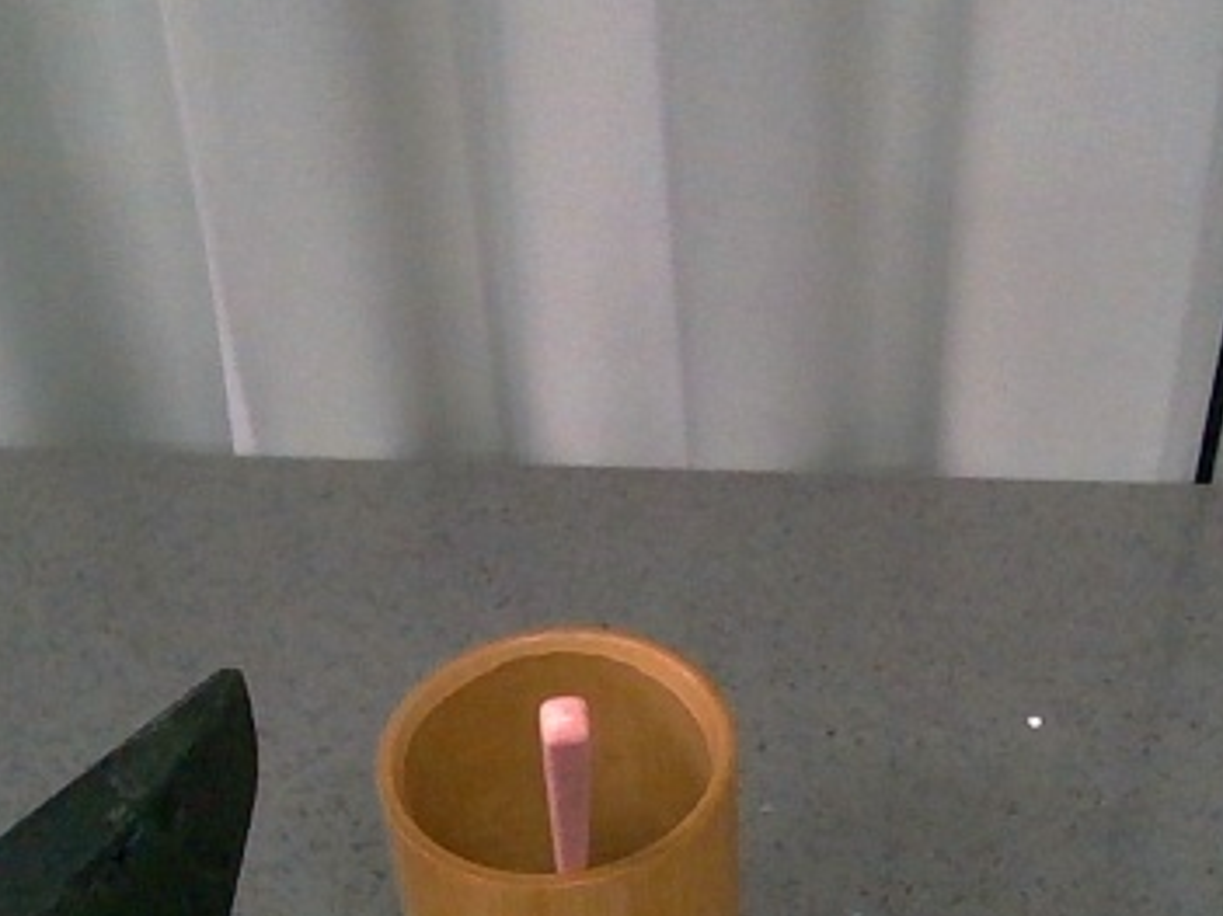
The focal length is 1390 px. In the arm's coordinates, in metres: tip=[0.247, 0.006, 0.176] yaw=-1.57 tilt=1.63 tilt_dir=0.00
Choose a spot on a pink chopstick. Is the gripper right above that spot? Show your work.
Pink chopstick: at (562, 722)
Where the gripper would land: below the picture
Offset right in the picture ≈ -0.028 m
Offset up in the picture ≈ 0.083 m
Picture right, in the arm's axes = (cos(yaw), sin(yaw)) = (cos(-1.57), sin(-1.57)) = (0.001, -1.000)
Picture up, in the arm's axes = (-sin(yaw), cos(yaw)) = (1.000, 0.001)
Move = offset right × picture right + offset up × picture up = -0.028 × (0.001, -1.000) + 0.083 × (1.000, 0.001) = (0.083, 0.028) m
Target = tip + move = (0.247, 0.006) + (0.083, 0.028) = (0.330, 0.034) m
Distance to move = √(0.083² + 0.028²) = 0.088 m
Lined up (within 0.02 m)? 0.088 ≥ 0.02, so no
